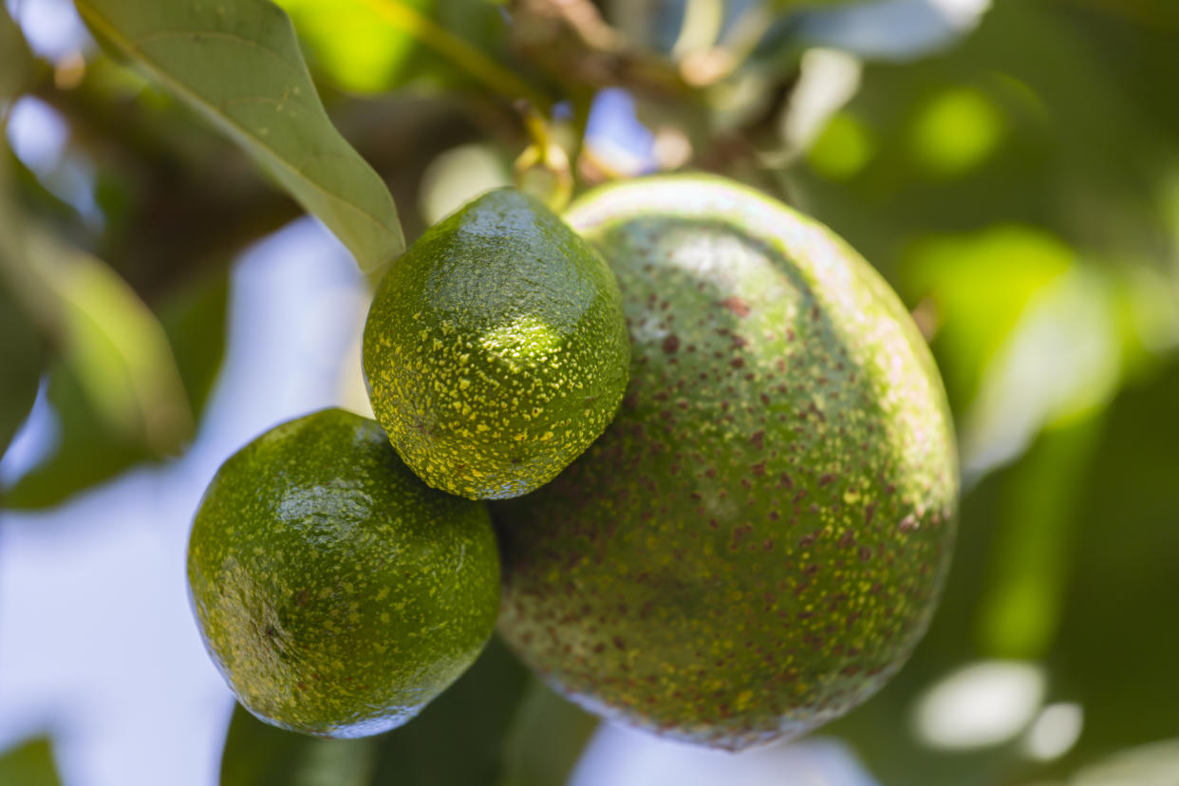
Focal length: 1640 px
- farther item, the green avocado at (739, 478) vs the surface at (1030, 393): The surface at (1030, 393)
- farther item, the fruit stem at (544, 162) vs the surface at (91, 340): The surface at (91, 340)
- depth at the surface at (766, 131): 15.2 inches
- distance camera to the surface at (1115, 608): 15.1 inches
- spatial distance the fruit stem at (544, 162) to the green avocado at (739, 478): 3.3 inches
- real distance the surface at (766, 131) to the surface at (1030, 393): 3.8 inches
